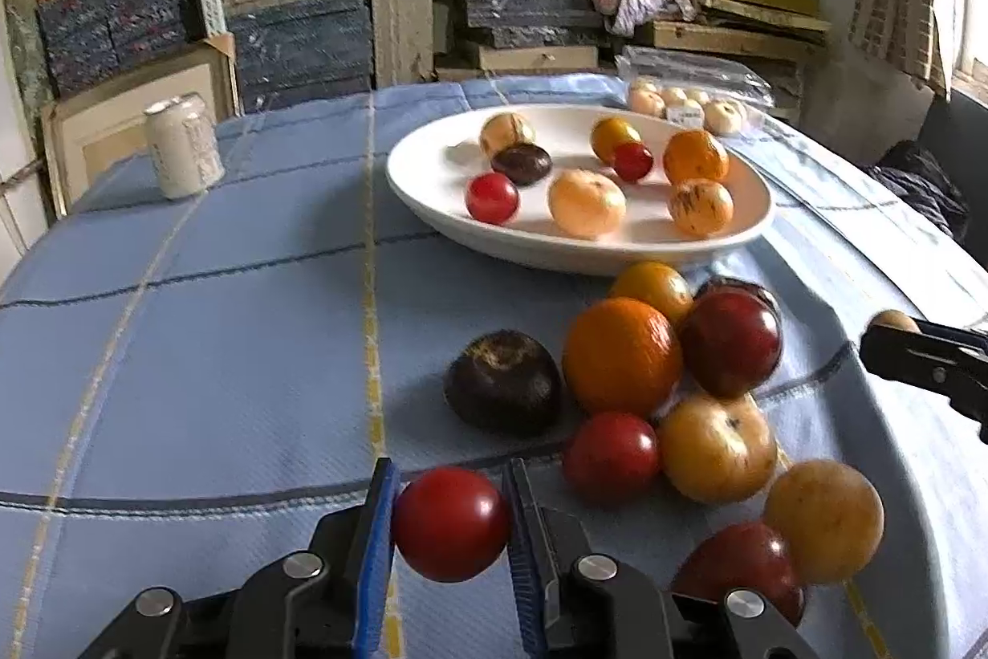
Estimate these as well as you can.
1. Compared with the dark red apple, does the small red tomato at pixel (451,522) have more room between it and the photo's top edge?
[A] yes
[B] no
[A]
2. If a horizontal line sweeps down the photo from its top edge, which would it touch first, the dark red apple or the small red tomato at pixel (451,522)?
[A] the small red tomato
[B] the dark red apple
[B]
3. If the dark brown fruit at pixel (503,382) and the dark red apple swapped places, which one would move rightward in the picture, the dark brown fruit at pixel (503,382) or the dark red apple?
[A] the dark red apple
[B] the dark brown fruit
[B]
4. Suppose wrapping paper unrolled sideways across the frame reached the dark red apple first and the dark brown fruit at pixel (503,382) second. Which edge, right or left, did it start at?
[A] right
[B] left
[A]
5. When rendering a z-buffer whose values increase with distance from the camera, which has the smaller value, the small red tomato at pixel (451,522) or the dark brown fruit at pixel (503,382)?
[A] the dark brown fruit
[B] the small red tomato
[B]
6. With focus locked on the dark red apple, does the small red tomato at pixel (451,522) sit behind the focus or in front of the focus?
[A] behind the focus
[B] in front of the focus
[B]
